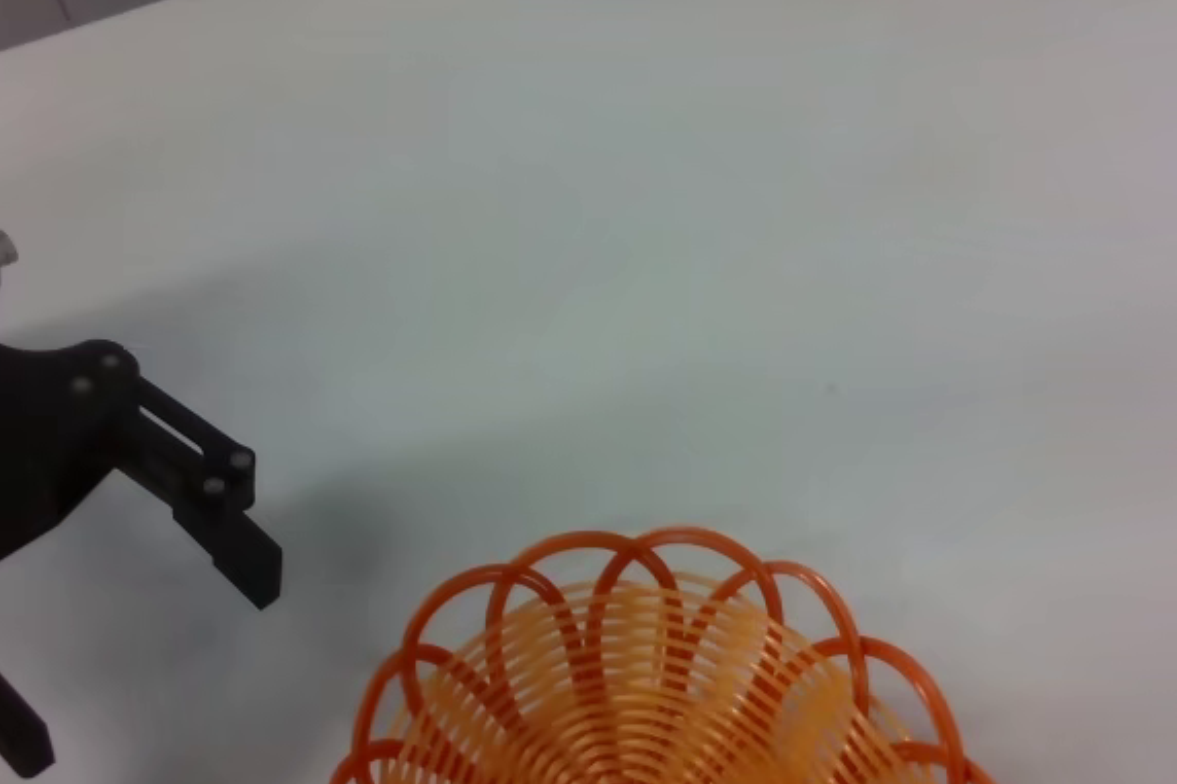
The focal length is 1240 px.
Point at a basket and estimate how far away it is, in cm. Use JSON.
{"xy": [630, 706], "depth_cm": 28.2}
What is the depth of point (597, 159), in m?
0.459
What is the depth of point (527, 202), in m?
0.449
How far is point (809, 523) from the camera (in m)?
0.325
